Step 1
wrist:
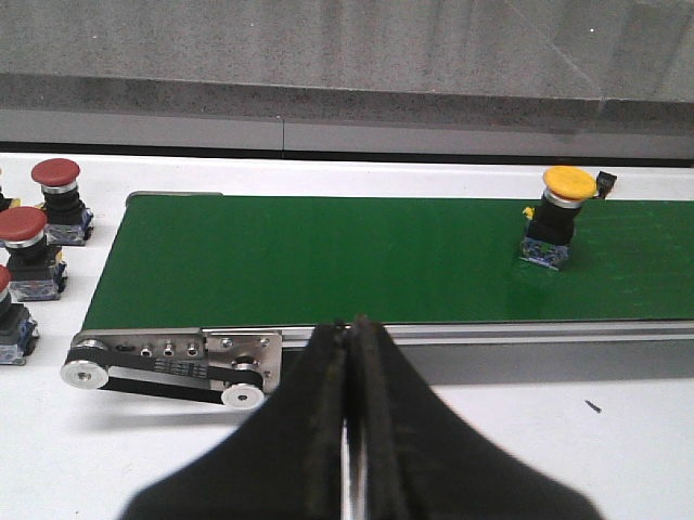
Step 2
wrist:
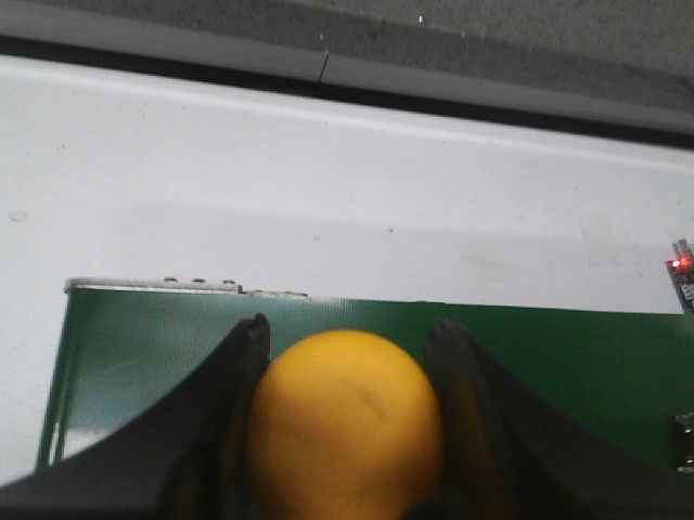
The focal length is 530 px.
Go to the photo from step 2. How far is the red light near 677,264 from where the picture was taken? ~42.8 cm.
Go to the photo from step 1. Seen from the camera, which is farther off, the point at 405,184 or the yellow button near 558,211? The point at 405,184.
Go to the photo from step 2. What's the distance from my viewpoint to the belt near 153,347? ~24.6 cm.
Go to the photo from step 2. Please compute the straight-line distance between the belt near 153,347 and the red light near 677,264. ~39.5 cm.
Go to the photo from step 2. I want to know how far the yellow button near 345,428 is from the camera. ~8.9 cm.
